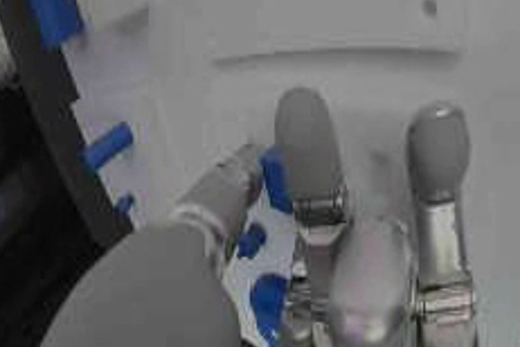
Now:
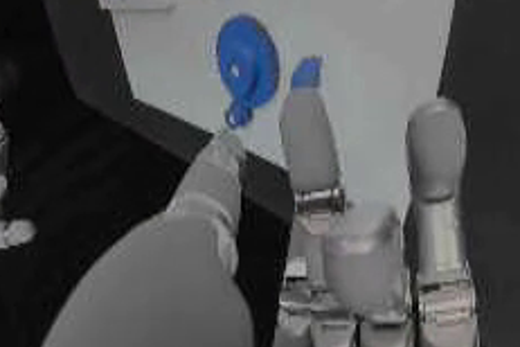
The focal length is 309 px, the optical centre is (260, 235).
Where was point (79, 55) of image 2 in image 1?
[95, 215]
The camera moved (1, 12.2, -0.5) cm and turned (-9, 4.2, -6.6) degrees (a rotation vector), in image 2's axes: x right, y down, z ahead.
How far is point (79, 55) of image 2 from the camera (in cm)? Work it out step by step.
Same point in image 1: (95, 215)
Lens distortion: too large to triangulate
Estimated depth: about 46.9 cm
